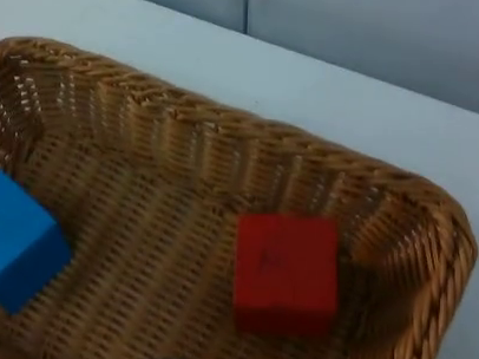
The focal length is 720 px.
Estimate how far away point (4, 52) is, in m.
0.422
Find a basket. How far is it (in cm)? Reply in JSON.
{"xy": [146, 170], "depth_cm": 43.9}
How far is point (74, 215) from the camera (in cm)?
43.2
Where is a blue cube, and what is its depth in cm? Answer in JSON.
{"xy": [5, 239], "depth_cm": 37.2}
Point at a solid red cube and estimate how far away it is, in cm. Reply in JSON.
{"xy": [286, 268], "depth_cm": 34.8}
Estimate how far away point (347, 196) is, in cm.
37.8
